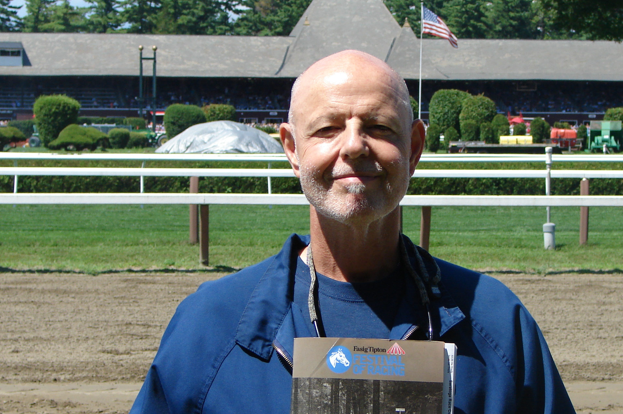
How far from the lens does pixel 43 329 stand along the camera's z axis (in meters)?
6.60

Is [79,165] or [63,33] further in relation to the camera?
[63,33]

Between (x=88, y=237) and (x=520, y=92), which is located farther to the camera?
(x=520, y=92)

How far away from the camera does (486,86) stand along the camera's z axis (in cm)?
4948

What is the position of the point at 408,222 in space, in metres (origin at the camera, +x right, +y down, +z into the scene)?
(1.47, 0.24, 12.48)

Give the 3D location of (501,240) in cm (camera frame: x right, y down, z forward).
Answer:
(249, 44, 1076)

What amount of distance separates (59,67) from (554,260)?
46.0m

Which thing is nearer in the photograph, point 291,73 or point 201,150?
point 201,150

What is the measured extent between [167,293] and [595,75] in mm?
44938

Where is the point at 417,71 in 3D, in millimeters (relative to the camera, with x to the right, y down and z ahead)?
(6086, -7747, 47262)

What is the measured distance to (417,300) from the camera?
68.7 inches

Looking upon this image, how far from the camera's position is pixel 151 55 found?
5126 centimetres

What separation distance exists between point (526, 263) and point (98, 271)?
4.63m

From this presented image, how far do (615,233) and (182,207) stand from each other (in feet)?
24.7

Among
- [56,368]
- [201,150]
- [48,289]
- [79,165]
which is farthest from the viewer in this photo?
[201,150]

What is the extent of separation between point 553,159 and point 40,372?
434 inches

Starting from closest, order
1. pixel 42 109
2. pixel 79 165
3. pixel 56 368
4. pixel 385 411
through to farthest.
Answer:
pixel 385 411 < pixel 56 368 < pixel 79 165 < pixel 42 109

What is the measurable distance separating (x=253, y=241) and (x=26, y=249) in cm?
270

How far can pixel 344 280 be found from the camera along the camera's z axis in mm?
1795

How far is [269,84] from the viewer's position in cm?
5062

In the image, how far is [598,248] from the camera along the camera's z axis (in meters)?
10.0

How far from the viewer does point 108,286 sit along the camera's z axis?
815 centimetres

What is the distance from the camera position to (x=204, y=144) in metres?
23.7
